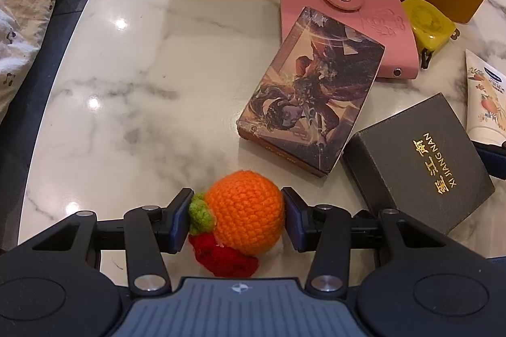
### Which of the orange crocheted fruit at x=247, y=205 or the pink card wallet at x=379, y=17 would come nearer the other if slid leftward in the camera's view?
the pink card wallet

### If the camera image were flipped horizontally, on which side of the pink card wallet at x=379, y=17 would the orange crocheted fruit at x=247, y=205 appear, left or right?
right

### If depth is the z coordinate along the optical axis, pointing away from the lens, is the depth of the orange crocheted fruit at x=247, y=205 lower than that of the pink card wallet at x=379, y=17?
yes

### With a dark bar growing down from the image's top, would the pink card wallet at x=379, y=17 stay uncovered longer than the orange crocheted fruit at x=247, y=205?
no

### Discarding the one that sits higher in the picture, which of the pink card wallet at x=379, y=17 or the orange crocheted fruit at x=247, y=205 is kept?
the orange crocheted fruit

